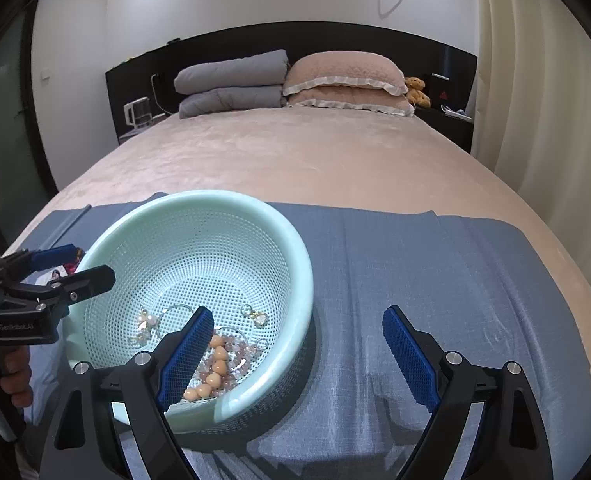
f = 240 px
I'm trying to figure out if the surface at <233, 363> or the surface at <173, 265> is closer to the camera. Which?
Options: the surface at <173, 265> | the surface at <233, 363>
-> the surface at <233, 363>
I'm trying to figure out if the surface at <415, 129> or the surface at <355, 83> is closer to the camera. Which?
Options: the surface at <415, 129> | the surface at <355, 83>
-> the surface at <415, 129>
I'm trying to figure out if the surface at <146, 251> or the surface at <297, 337> is closer to the camera. Which?
Options: the surface at <146, 251> | the surface at <297, 337>
-> the surface at <297, 337>
So how far is the surface at <297, 337> from the surface at <355, 83>?
Options: 1258 mm | 1982 mm
-> 1258 mm
Given 300 mm, is the surface at <356, 284> nearer the camera than that?
Options: Yes | No
-> Yes
Estimate how far the surface at <356, 284> lies from the surface at <173, 265> in the physical scene.
Options: 318 mm | 858 mm | 522 mm | 193 mm
-> 193 mm
Now find how far the surface at <146, 251> is from the surface at <415, 129>.
Options: 974 mm | 694 mm | 1367 mm
-> 974 mm
